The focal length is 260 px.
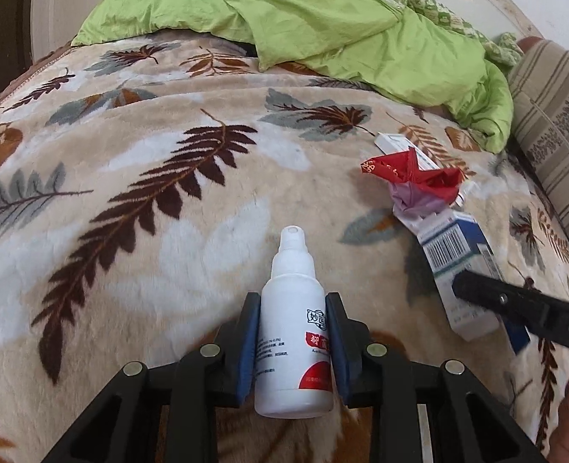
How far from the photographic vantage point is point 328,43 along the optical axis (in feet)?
1.218

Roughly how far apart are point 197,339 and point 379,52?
1.868ft

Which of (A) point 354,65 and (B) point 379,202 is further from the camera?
(A) point 354,65

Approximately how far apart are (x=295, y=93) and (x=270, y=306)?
294 mm

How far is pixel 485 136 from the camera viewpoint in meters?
0.450

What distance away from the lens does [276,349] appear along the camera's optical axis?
88 mm

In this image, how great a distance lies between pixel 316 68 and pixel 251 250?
1.346ft

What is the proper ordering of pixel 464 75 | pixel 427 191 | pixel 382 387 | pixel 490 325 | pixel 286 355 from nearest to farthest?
pixel 382 387 → pixel 286 355 → pixel 490 325 → pixel 427 191 → pixel 464 75

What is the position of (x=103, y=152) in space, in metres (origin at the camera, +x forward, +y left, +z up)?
(0.162, 0.143, 0.062)

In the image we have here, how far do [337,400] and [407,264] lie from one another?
0.112 meters

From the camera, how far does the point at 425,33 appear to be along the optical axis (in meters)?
0.407

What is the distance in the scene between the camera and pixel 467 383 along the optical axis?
5.2cm

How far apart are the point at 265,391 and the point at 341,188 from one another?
0.542 feet

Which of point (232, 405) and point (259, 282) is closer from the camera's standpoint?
point (232, 405)

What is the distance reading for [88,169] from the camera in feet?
0.488

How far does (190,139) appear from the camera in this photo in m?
0.196

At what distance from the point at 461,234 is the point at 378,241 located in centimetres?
6.1

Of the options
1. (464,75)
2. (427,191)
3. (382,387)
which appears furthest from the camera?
(464,75)

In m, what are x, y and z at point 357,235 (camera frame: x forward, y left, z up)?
(0.178, -0.051, -0.003)

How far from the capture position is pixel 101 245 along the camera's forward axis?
4.76 inches

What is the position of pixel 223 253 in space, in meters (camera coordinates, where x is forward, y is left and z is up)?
(0.141, 0.034, -0.012)

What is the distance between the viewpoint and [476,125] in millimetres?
478

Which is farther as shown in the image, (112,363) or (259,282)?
(259,282)
